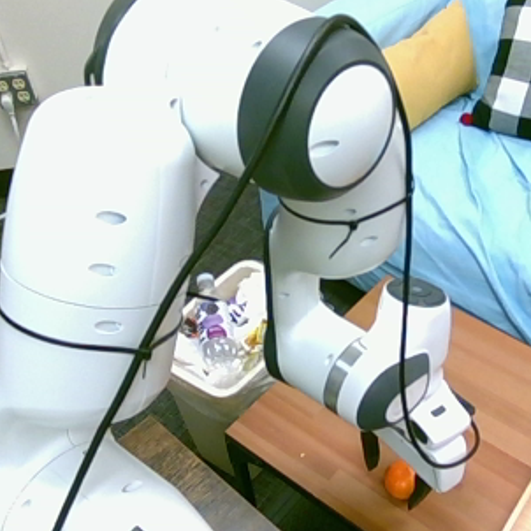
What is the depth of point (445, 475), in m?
0.843
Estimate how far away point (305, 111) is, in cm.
38.1
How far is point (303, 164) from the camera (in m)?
0.399
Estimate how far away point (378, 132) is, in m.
0.414
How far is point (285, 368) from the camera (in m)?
0.779
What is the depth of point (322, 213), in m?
0.552
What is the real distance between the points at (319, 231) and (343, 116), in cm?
18.2
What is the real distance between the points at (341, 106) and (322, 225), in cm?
17.9
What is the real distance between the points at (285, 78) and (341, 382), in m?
0.409
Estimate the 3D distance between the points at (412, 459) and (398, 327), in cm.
22.5
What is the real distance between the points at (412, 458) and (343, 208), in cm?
44.5
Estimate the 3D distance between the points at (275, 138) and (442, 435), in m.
0.514
